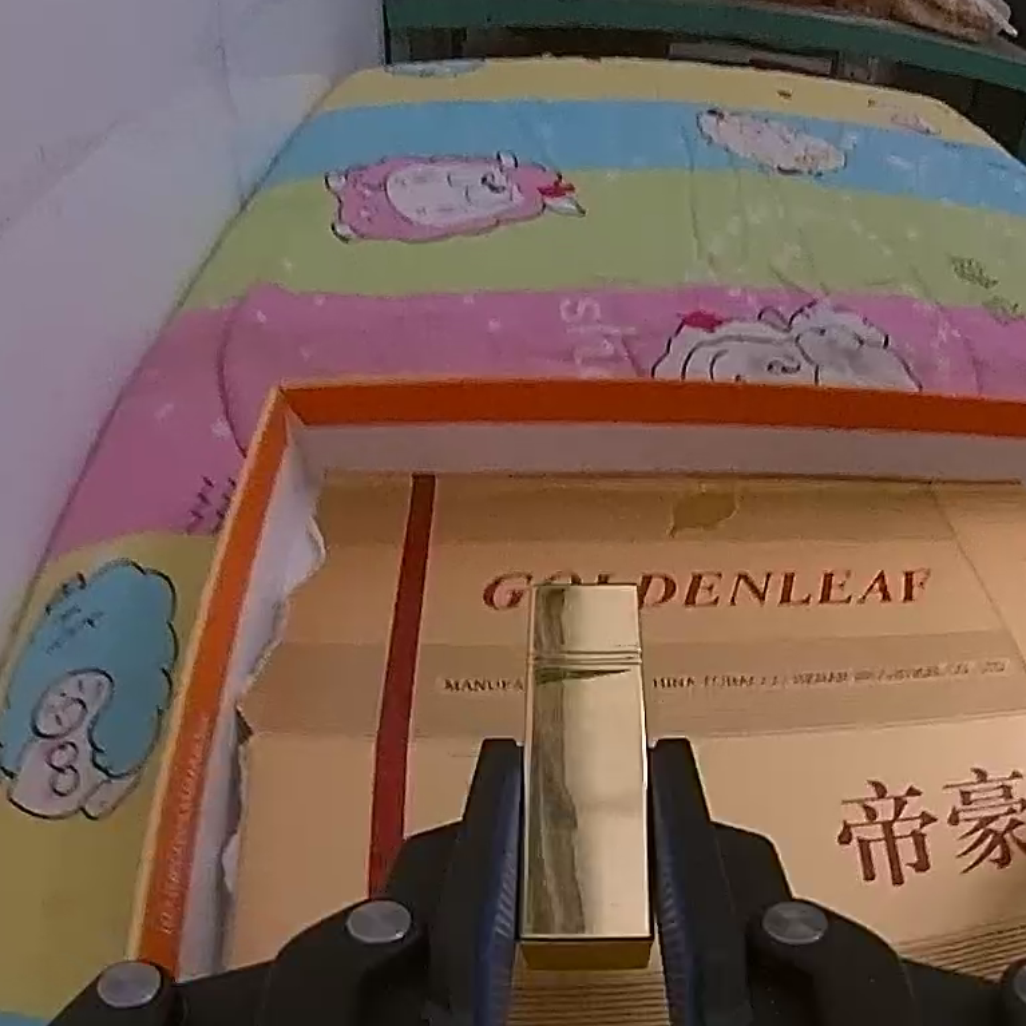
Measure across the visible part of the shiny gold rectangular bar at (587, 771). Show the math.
Physical size ≈ 1.7 cm
Opposite edges: (527, 771), (646, 771)
Size in pixels = 646 - 527 = 119 px
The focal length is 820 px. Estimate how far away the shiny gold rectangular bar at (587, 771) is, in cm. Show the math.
Depth = focal length * physical size / size in pixels = 820 * 1.7 / 119 = 11.7 cm
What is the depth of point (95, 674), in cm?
17.4
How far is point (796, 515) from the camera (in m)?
0.219
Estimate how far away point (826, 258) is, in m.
0.337
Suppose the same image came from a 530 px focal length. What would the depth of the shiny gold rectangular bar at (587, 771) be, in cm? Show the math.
Depth = focal length * physical size / size in pixels = 530 * 1.7 / 119 = 7.6 cm
